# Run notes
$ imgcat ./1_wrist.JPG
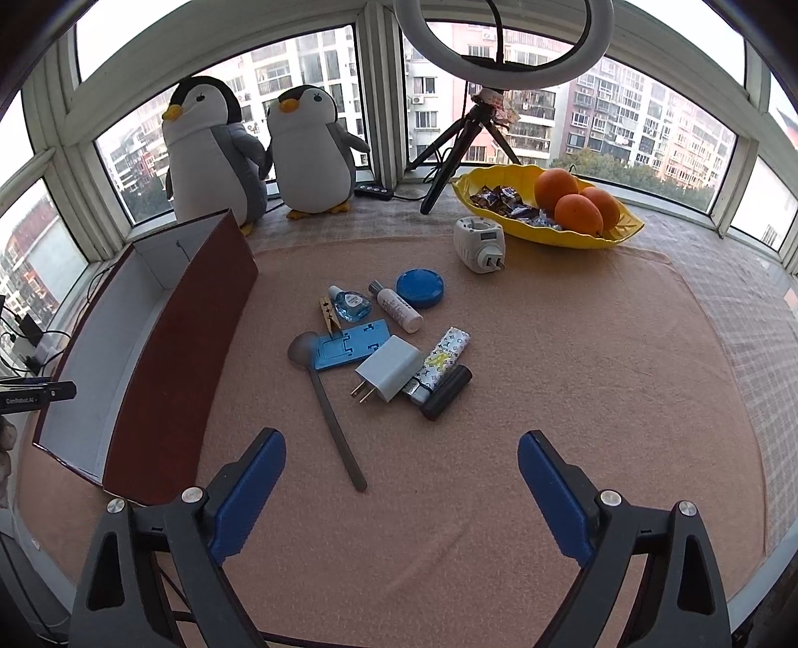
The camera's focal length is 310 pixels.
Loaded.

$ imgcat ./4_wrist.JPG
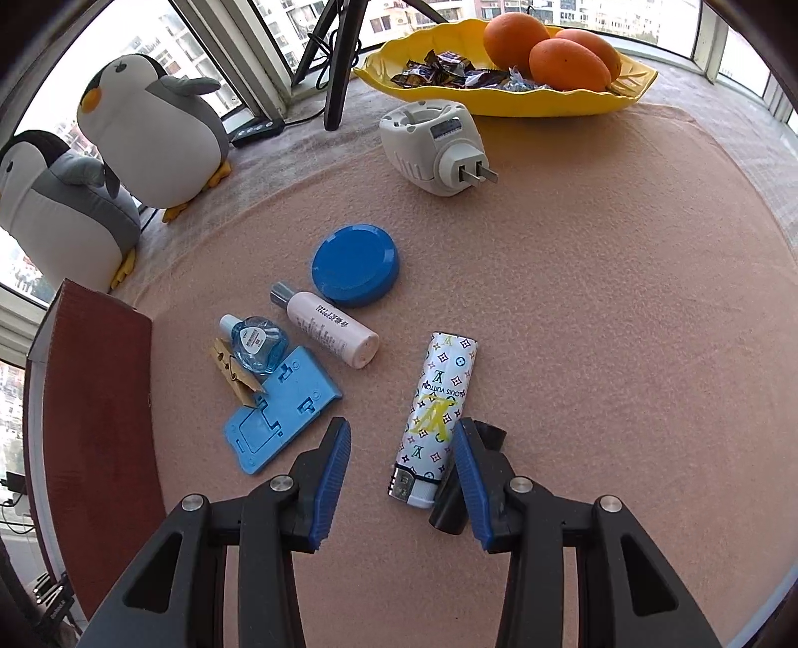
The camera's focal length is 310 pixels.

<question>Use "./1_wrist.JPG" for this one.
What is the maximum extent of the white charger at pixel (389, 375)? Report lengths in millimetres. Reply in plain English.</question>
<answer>I make the white charger at pixel (389, 375) about 66 mm.</answer>
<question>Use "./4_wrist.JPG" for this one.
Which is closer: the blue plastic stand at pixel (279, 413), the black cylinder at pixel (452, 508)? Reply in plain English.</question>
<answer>The black cylinder is the nearer one.</answer>
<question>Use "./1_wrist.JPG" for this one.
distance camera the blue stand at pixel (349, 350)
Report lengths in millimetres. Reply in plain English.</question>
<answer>Close to 283 mm.</answer>
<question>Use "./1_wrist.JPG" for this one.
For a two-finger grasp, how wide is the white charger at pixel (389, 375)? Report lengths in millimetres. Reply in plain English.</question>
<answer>The white charger at pixel (389, 375): about 38 mm.</answer>
